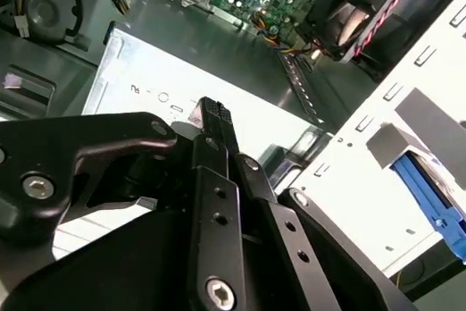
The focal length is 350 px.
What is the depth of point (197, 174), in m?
0.10
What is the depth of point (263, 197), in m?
0.11
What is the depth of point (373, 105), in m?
0.19
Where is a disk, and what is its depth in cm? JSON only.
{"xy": [433, 205], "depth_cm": 31.2}
